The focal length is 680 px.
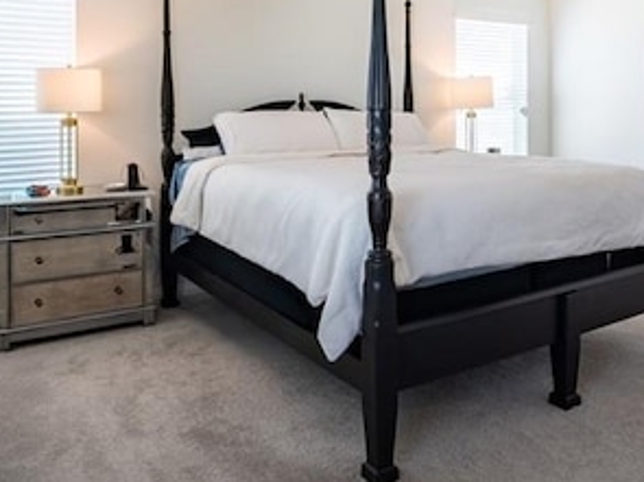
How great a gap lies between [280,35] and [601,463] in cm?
351

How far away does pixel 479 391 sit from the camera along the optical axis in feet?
9.87

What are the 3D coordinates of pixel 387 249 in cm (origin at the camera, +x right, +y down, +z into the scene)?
(22, 2, 229)

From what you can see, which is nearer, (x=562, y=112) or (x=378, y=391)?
(x=378, y=391)

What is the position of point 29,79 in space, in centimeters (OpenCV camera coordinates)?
(-172, -97, 406)

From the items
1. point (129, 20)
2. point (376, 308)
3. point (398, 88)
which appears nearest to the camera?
point (376, 308)

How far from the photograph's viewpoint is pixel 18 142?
13.5ft

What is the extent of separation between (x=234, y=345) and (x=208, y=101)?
1.77m

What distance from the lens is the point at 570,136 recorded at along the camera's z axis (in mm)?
6032

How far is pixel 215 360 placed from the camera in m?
3.52

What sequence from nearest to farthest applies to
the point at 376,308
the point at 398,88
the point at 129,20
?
the point at 376,308
the point at 129,20
the point at 398,88

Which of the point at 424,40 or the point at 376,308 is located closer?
the point at 376,308

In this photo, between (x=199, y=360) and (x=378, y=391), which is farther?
(x=199, y=360)

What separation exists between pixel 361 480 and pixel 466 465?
371mm

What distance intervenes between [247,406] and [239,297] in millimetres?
610

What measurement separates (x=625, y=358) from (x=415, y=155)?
160 cm

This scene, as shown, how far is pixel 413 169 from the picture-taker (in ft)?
10.8

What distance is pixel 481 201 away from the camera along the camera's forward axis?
2608mm

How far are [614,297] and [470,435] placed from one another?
0.93 metres

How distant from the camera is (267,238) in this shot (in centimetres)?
294

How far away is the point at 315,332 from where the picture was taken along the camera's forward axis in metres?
2.65

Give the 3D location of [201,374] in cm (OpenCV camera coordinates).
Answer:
(-56, 61, 335)

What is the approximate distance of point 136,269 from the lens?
402 centimetres
